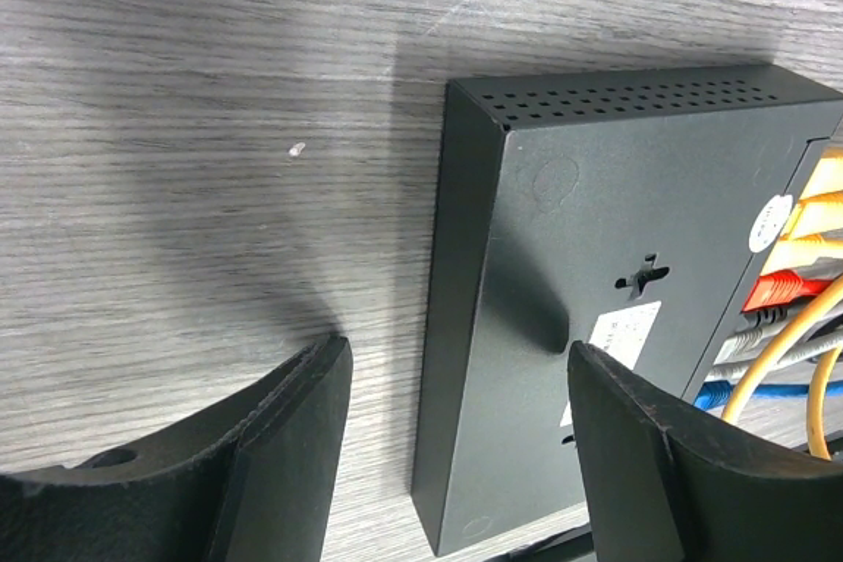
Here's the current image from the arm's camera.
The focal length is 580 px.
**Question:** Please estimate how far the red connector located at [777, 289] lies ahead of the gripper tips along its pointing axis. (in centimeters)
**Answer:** ~4.0 cm

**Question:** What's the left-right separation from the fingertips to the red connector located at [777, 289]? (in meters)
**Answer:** 0.109 m right

